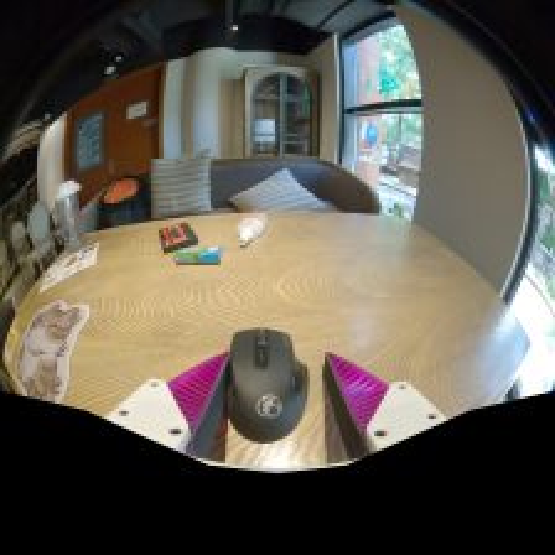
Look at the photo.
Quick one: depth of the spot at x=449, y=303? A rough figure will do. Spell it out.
twenty-eight centimetres
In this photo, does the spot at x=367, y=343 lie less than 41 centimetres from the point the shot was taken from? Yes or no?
yes
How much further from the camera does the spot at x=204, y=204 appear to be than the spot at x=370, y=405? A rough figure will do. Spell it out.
one hundred twenty-one centimetres
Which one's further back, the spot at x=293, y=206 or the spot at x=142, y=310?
the spot at x=293, y=206
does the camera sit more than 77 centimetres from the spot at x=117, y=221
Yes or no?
yes
